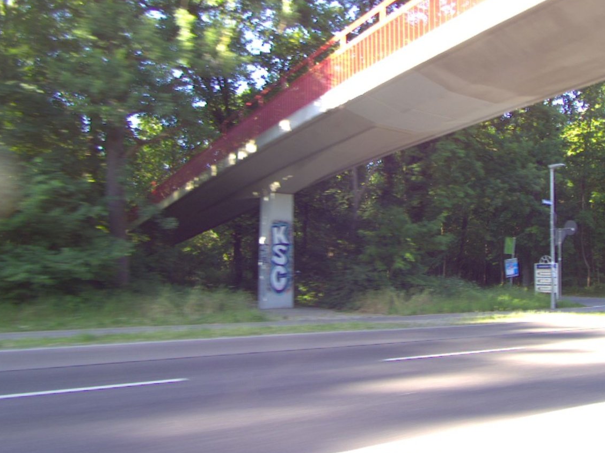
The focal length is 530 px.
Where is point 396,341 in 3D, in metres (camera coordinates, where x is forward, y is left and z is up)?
(9.03, -1.65, -1.92)

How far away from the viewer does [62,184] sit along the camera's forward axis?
48.5 ft

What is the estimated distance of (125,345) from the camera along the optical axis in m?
8.33

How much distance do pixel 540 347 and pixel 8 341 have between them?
8.83 metres

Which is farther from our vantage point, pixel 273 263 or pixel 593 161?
pixel 593 161

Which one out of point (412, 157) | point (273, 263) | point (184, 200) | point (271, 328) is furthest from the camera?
point (412, 157)

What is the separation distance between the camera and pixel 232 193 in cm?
2185

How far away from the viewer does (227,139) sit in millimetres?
18964

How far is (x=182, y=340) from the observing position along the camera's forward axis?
29.2 ft

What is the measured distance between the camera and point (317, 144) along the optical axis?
1609 cm

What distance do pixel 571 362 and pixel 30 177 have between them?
13477 mm

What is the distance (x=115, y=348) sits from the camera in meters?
8.03

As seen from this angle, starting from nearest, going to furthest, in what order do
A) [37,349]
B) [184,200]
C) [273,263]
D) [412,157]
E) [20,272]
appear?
[37,349] → [20,272] → [273,263] → [184,200] → [412,157]

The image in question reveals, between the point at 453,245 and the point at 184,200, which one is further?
the point at 453,245

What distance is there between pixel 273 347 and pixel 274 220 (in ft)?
37.2

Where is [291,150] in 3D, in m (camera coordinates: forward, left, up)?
(16.93, 0.34, 2.30)

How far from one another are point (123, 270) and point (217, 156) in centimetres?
522

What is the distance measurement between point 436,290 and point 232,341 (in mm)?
11987

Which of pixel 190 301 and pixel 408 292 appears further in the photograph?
pixel 408 292

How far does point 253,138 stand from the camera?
55.4 ft

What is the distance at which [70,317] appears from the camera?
13147 millimetres

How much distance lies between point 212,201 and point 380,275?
28.7 ft

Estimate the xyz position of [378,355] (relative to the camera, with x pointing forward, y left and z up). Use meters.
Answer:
(7.80, -1.14, -1.86)
